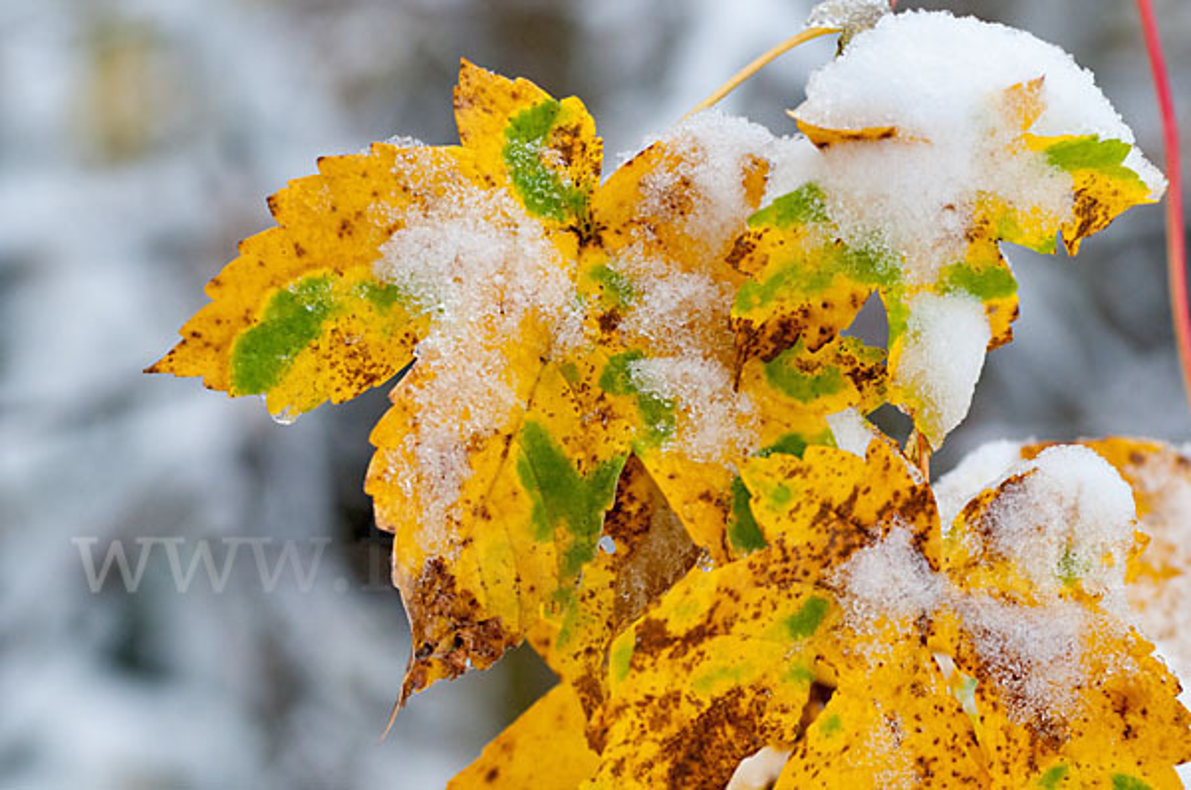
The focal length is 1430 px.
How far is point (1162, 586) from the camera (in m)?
0.266
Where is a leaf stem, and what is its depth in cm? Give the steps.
Position in the image: (759, 66)
Endpoints: (683, 116), (838, 28)
Size in pixels = sqrt((838 - 683)^2 + (116 - 28)^2) = 178 px
Physical size ≈ 2.9 cm
Distance = focal length * physical size / size in pixels = 1430 * 2.9 / 178 = 23.3 cm
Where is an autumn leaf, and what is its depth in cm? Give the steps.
Position in the image: (916, 286)
Endpoints: (737, 330), (1134, 163)
Size in pixels = sqrt((1134 - 737)^2 + (330 - 163)^2) = 431 px
Physical size ≈ 6.2 cm
Distance = focal length * physical size / size in pixels = 1430 * 6.2 / 431 = 20.6 cm
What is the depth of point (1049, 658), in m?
0.208
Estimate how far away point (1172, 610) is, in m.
0.264
